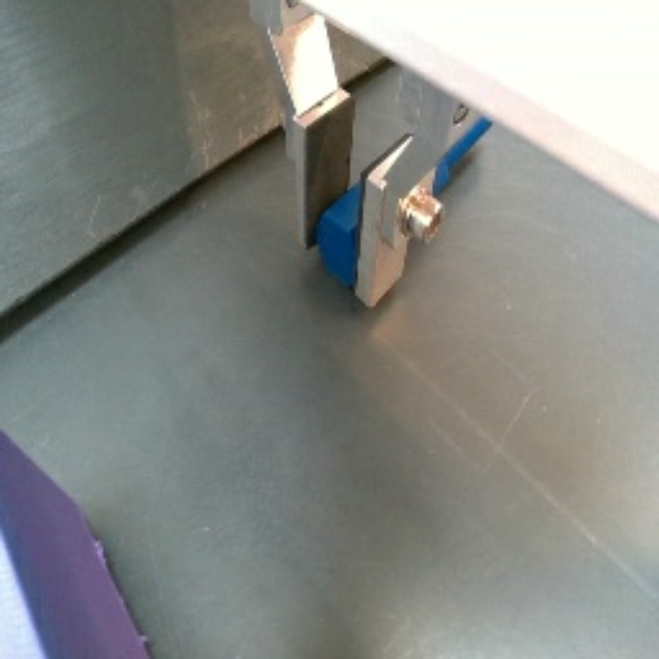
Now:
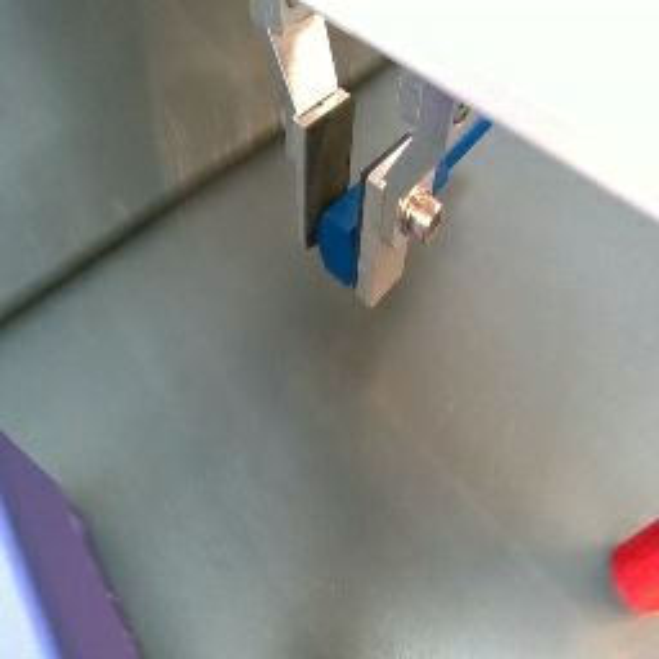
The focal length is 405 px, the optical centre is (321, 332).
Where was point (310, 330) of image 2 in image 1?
[351, 322]
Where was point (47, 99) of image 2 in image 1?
[64, 80]
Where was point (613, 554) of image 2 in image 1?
out of view
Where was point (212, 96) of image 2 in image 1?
[237, 80]
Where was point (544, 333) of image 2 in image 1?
[618, 319]
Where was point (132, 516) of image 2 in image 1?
[156, 532]
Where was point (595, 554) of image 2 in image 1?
out of view
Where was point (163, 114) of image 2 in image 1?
[186, 98]
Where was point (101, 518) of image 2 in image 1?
[121, 535]
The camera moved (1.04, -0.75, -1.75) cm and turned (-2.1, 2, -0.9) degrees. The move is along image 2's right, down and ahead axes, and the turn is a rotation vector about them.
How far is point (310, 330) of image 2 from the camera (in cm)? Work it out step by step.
Match in image 1: (351, 322)
Lens distortion: small
With the camera's turn undone = (351, 322) rotated by (2.1, -2, 0.9) degrees = (337, 308)
Parallax in x = 337 - 310 = 27 px
Pixels from centre = 337 - 321 = 16 px
Depth = (focal length × move right - pixels from centre × move ahead) / parallax = (405 × 1.04 - 16 × (-1.75)) / 27 = (421.2 - (-28)) / 27 = 449.2 / 27 = 16.6 cm
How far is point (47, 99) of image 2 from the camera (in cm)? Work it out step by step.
Match in image 1: (64, 80)
Lens distortion: small, but non-square pixels can throw off triangulation
Depth by eye ≈ 16.4 cm
